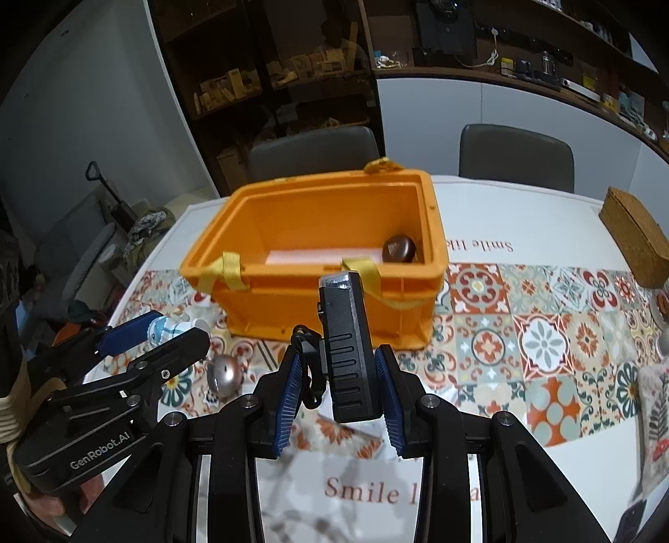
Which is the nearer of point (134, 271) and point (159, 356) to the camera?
point (159, 356)

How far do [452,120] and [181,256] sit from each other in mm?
1004

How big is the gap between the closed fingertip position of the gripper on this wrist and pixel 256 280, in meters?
0.155

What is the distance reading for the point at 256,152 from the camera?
0.647 meters

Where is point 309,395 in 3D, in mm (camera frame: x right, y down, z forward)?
(-14, 52, 118)

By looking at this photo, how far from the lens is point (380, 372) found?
3.94 inches

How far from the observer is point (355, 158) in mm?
630

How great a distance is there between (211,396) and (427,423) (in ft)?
1.129

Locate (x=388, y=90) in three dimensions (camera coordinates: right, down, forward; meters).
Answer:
(0.176, -0.692, 0.694)

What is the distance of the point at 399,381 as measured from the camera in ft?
0.281

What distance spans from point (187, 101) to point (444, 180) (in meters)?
1.159

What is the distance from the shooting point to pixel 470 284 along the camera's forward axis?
360mm

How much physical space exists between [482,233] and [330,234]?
0.931 ft

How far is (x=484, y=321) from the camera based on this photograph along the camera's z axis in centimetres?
31.6

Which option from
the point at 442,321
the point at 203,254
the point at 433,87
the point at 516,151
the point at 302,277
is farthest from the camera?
the point at 433,87

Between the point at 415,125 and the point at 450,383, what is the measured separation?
89.8cm

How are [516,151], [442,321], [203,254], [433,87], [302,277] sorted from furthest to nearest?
[433,87] → [516,151] → [442,321] → [203,254] → [302,277]

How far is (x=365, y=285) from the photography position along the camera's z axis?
0.209m

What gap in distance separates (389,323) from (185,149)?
1.731 m

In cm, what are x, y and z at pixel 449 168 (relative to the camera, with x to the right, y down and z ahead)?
(45.6, -48.9, 90.6)

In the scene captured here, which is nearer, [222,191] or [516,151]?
[516,151]

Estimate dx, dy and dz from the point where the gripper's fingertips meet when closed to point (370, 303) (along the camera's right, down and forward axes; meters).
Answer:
(0.031, -0.020, 0.130)

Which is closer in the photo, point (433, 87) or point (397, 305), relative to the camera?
point (397, 305)

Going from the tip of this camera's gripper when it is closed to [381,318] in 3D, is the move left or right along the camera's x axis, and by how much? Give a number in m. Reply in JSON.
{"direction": "right", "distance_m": 0.047}

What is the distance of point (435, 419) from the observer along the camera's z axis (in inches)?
2.53

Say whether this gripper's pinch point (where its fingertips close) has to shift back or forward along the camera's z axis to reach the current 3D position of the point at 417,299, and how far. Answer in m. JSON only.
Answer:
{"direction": "forward", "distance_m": 0.096}

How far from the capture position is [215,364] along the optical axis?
0.314m
